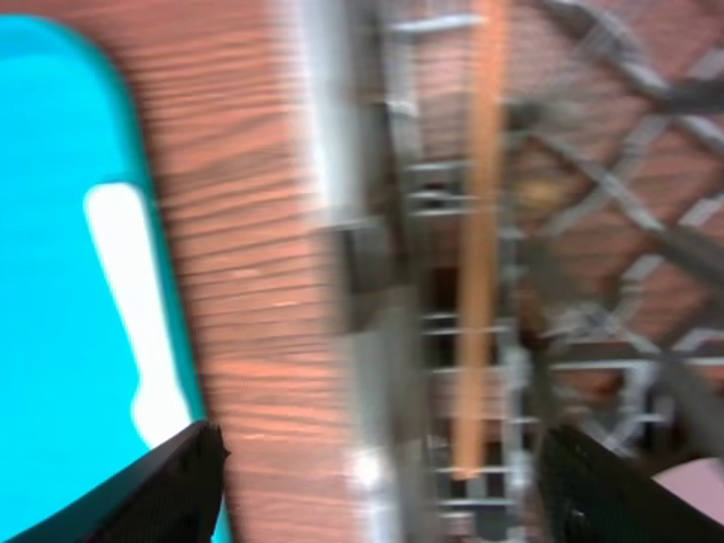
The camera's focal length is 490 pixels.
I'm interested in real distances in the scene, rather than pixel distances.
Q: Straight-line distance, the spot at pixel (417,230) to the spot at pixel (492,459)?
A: I'd say 11.9 centimeters.
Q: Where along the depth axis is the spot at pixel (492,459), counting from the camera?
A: Roughly 23.7 centimeters from the viewpoint.
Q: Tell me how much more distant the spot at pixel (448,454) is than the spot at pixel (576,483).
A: Approximately 16.5 centimeters.
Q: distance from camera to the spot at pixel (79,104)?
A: It's 23.8 centimeters away.
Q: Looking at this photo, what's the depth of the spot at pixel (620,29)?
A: Roughly 18.1 centimeters from the viewpoint.
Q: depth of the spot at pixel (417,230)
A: Somewhere near 21.8 centimeters.
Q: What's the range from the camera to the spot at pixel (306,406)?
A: It's roughly 26.0 centimeters from the lens.
